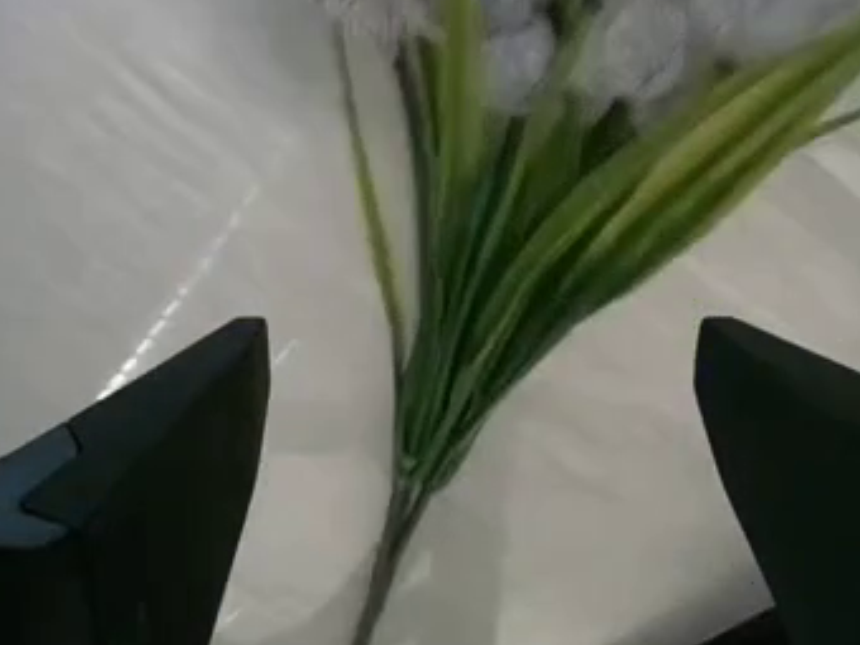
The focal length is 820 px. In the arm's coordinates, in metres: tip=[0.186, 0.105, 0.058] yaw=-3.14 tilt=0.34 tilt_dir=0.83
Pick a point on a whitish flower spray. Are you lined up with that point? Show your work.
Whitish flower spray: at (636, 51)
Spot straight below the gripper: (549, 160)
Offset right in the image ≈ 0.013 m
Offset up in the image ≈ 0.021 m
Image right, in the arm's axes = (cos(yaw), sin(yaw)) = (cos(-3.14), sin(-3.14)) = (-1.000, -0.002)
Image up, in the arm's axes = (-sin(yaw), cos(yaw)) = (0.002, -1.000)
Move = offset right * image right + offset up * image up = 0.013 * (-1.000, -0.002) + 0.021 * (0.002, -1.000) = (-0.013, -0.021) m
New position = tip + move = (0.186, 0.105) + (-0.013, -0.021) = (0.173, 0.084) m
Distance to move = sqrt((-0.013)^2 + (-0.021)^2) = 0.025 m
Lined up (within 0.02 m)? 0.025 >= 0.02, so no
